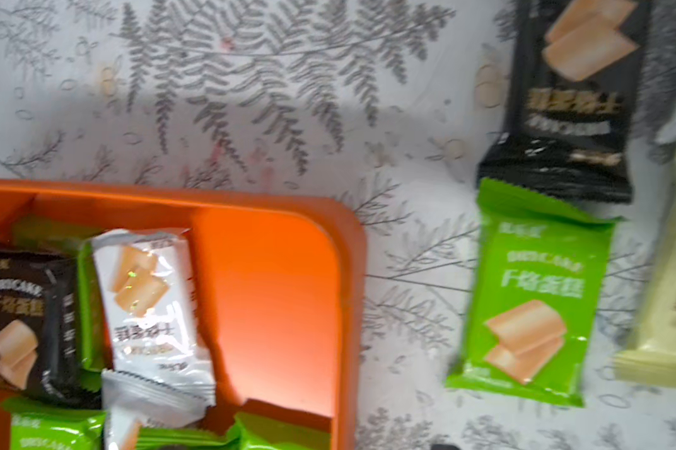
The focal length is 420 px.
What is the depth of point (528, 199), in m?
0.164
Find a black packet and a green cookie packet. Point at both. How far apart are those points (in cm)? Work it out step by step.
Black packet: pixel (555, 152), depth ≈ 15.8 cm
Green cookie packet: pixel (542, 254), depth ≈ 16.3 cm
Difference in the image plane ≈ 3.6 cm
Depth difference = 16.3 − 15.8 = 0.5 cm
Straight-line distance = √(difference in the image plane² + depth difference²) = √(3.6² + 0.5²) = 3.6 cm
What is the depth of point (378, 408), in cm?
19.8
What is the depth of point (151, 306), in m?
0.201
